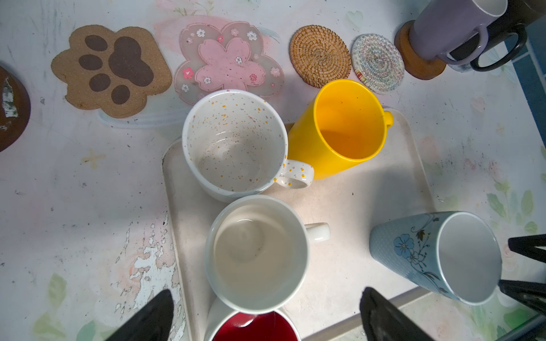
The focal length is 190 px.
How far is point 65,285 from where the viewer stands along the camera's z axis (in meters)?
0.197

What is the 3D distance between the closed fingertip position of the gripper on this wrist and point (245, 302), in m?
0.064

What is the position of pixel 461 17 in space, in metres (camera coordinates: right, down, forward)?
(0.275, -0.217, 0.272)

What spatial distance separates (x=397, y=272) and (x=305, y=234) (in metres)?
0.166

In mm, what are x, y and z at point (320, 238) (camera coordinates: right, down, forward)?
(47, 48, 169)

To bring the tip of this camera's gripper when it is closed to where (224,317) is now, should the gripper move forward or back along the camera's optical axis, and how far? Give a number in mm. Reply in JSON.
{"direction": "forward", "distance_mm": 57}

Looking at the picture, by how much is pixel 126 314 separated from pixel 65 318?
0.183 feet

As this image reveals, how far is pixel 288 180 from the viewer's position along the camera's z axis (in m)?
0.213

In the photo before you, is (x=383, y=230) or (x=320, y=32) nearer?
(x=383, y=230)

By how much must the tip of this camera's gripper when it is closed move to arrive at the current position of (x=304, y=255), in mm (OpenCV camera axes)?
(30, 7, 61)

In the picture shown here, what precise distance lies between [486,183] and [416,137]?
0.166 metres

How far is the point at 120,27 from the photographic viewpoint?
0.248m

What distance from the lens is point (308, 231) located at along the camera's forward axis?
166 mm

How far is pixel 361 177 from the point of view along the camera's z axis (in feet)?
0.961

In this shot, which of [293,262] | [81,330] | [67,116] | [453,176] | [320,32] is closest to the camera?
[293,262]

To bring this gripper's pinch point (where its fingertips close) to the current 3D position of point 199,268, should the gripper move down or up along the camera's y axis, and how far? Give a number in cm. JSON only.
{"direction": "down", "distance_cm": 4.6}

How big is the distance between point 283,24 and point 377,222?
32.5 cm

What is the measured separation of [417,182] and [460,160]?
4.66 inches

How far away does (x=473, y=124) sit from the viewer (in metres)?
0.373

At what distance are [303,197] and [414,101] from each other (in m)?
0.281

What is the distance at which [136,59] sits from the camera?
246 mm

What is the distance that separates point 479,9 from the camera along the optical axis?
260 mm

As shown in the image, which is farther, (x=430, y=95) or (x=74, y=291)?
(x=430, y=95)

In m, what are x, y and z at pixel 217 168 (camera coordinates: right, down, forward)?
(-0.064, -0.015, 0.243)

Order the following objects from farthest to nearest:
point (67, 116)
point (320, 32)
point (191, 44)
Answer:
point (320, 32), point (191, 44), point (67, 116)

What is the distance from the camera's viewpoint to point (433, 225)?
18.5cm
